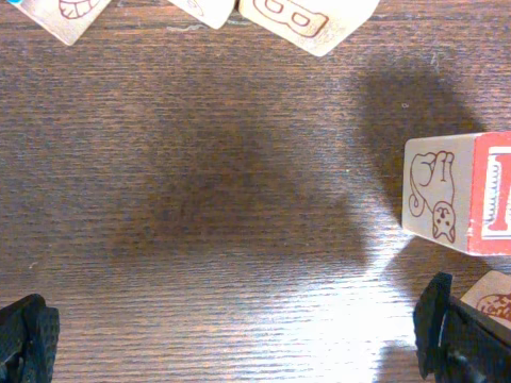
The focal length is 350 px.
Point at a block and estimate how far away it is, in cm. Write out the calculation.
Position in the image: (483, 177)
Edges: (482, 133), (482, 254)
Apparent size = 254 - 133 = 121 px
Real size: about 3.0 cm
Depth = focal length * real size / apparent size = 350 * 3.0 / 121 = 8.7 cm
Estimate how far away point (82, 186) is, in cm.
11.1
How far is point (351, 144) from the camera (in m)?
0.112
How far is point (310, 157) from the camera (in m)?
0.112
